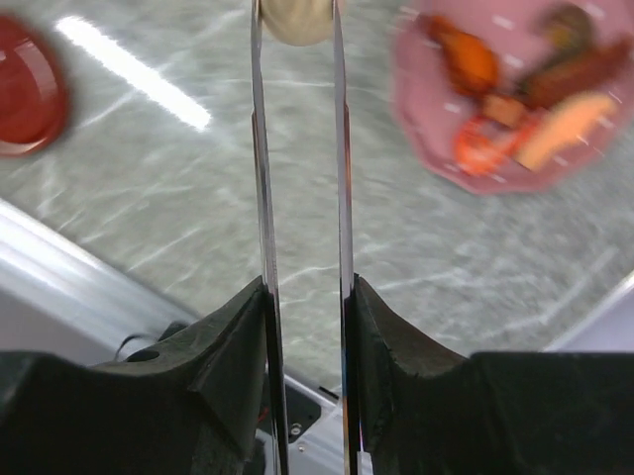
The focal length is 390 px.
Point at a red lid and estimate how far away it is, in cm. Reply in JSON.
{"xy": [34, 96], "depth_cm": 31.8}
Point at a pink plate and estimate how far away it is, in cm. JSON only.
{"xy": [430, 113], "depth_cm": 31.6}
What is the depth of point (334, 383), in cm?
44.1
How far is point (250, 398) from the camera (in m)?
0.109
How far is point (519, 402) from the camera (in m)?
0.031
